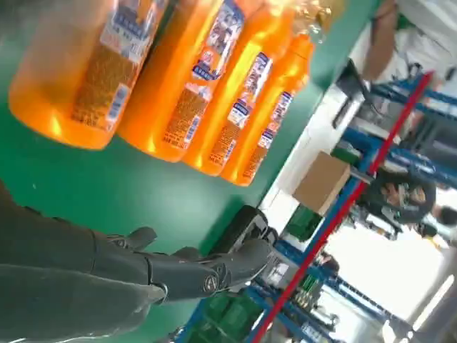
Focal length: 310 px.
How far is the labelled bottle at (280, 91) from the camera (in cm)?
50.7
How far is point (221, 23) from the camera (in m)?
0.309
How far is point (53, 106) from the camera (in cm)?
21.8
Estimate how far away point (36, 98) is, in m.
0.215
